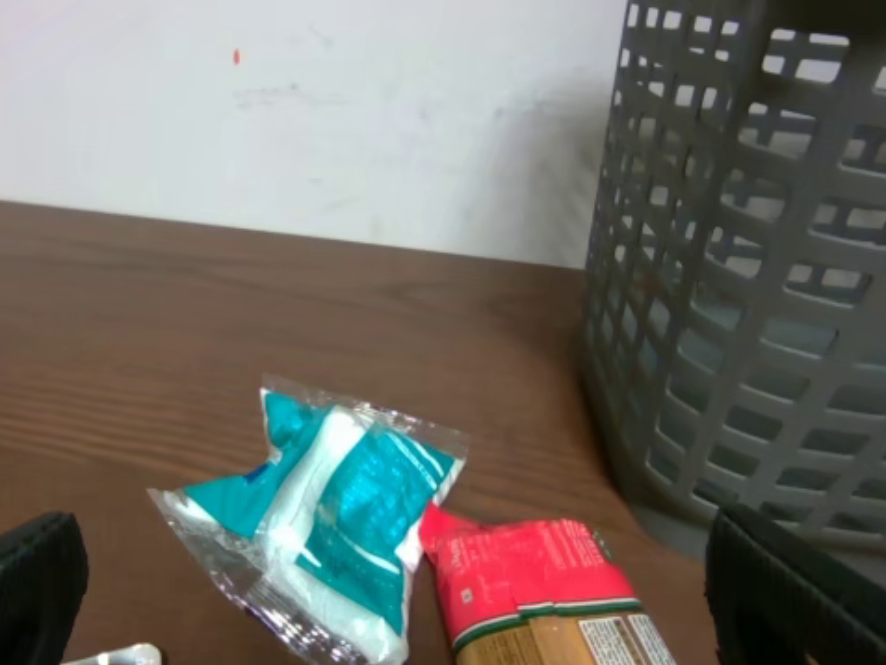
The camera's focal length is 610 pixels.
What's the spacing between the jaw tips and the blue-and-white pack near <298, 530> in cm? No need to be exact.
Answer: 14 centimeters
How far forward, along the gripper's axis, is the dark grey lattice basket near <771, 299> from the tips of the jaws in cm? No need to be exact.
Answer: 13 centimeters
teleop check: sideways distance from claw to the dark grey lattice basket near <771, 299> in cm? No need to be exact.
Answer: 15 centimeters right
